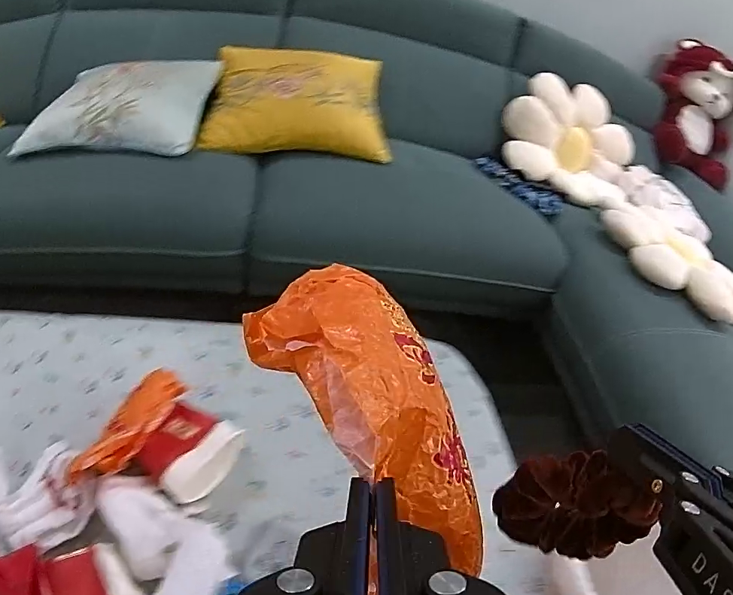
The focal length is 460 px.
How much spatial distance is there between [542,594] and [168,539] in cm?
31.6

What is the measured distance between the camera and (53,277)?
77.8 centimetres

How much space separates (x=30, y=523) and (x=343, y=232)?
2.333 feet

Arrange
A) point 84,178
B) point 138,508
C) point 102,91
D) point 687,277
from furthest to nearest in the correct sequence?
point 687,277
point 102,91
point 84,178
point 138,508

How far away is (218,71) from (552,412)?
1257 mm

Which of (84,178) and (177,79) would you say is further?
(177,79)

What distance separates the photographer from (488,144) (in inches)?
53.03

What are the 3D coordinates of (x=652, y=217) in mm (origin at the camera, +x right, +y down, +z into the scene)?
(852, -272, 1199)

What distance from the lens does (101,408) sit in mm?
376

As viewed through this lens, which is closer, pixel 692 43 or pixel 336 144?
pixel 336 144

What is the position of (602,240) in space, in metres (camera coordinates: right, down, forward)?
(0.596, -0.164, 1.073)

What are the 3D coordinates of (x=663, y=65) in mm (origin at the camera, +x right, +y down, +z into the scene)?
(1223, -1042, 1490)

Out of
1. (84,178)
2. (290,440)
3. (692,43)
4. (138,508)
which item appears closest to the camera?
(138,508)

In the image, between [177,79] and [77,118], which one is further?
[177,79]

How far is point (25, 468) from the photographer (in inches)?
11.95

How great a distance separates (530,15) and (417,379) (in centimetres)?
170.8

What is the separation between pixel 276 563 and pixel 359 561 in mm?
277

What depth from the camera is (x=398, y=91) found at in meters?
1.255

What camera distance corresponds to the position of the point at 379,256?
896 millimetres

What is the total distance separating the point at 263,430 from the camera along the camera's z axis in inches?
15.91

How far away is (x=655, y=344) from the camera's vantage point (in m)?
0.780

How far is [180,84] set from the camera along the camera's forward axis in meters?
0.940

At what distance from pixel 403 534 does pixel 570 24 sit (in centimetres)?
185.6
